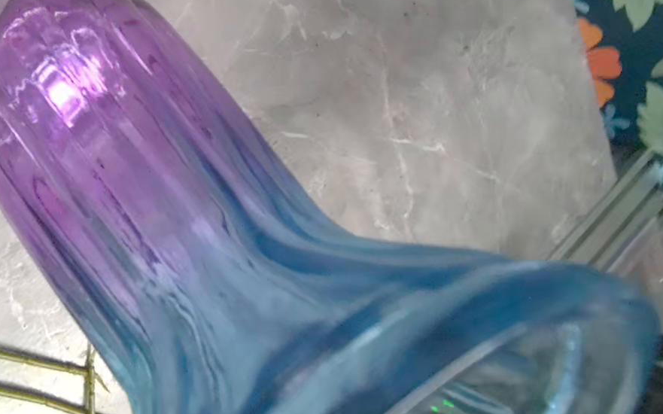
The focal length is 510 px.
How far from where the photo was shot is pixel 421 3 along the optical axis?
1.414 feet

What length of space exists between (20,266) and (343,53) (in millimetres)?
262

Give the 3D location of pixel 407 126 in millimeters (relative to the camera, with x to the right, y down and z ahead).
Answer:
(54, -60, 437)

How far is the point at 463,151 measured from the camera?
0.483 metres

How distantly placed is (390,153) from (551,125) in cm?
20.3

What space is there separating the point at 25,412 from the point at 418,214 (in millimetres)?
327

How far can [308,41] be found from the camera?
0.363 meters

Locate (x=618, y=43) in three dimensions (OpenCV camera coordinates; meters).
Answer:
(0.274, -0.159, 0.631)

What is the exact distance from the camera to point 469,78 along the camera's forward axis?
1.570ft

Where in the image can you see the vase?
(171,226)

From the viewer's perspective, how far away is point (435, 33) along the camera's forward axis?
1.459ft

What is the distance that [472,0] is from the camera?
46.9cm

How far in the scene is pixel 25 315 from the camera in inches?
9.96

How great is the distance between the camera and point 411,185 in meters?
0.448
